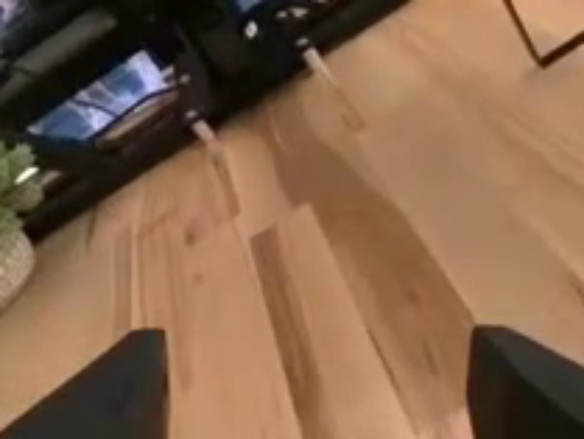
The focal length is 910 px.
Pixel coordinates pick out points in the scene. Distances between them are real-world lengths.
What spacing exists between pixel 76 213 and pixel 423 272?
41.9 centimetres

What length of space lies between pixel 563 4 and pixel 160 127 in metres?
0.337

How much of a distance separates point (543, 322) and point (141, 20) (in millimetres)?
468

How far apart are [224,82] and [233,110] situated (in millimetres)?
24

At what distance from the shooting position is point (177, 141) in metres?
0.757

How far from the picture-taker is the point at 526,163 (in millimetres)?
454

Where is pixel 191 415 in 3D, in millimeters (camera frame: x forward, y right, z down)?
(437, -49, 94)

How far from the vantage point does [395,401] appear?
14.49 inches

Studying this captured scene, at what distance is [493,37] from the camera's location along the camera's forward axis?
59.2 cm

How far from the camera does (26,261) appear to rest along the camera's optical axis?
0.686 m

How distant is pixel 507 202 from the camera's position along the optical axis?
43.6 centimetres

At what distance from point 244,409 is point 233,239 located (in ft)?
0.552

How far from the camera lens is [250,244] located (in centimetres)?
54.8

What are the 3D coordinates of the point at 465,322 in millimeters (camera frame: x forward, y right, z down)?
(384, 72, 43)

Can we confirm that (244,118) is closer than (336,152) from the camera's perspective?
No

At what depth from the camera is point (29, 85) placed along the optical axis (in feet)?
3.522

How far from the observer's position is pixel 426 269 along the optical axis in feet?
1.404

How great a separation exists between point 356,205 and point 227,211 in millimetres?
119

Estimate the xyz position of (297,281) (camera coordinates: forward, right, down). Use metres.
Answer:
(0.484, 0.002, 0.033)
